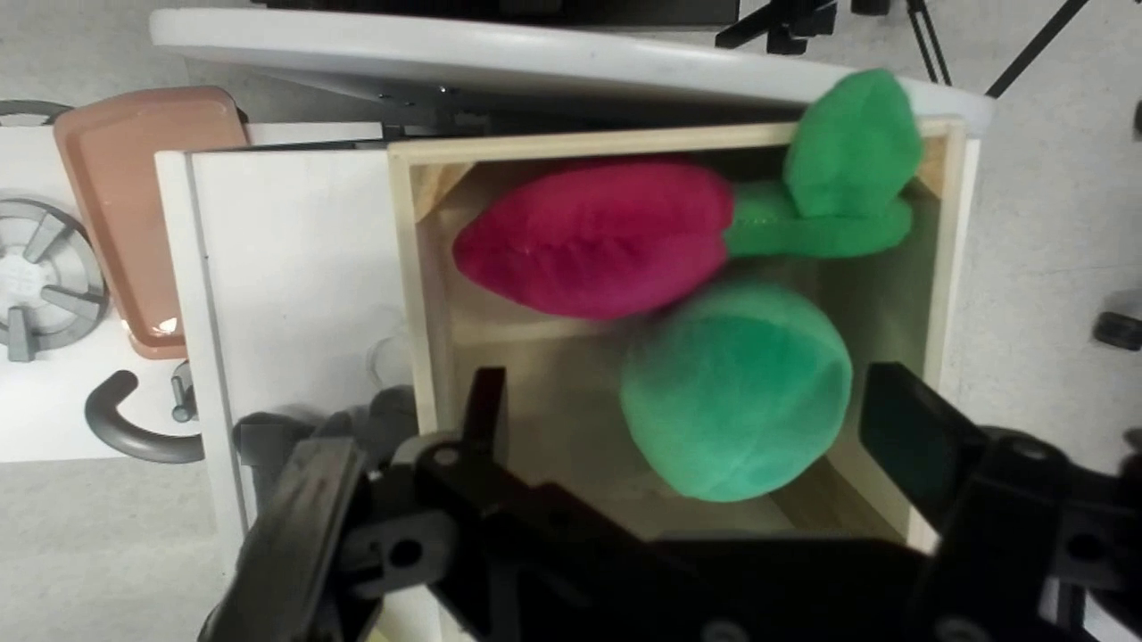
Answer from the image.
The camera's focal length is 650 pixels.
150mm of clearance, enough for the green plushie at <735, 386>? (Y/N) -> Y
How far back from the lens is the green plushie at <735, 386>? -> roughly 165mm
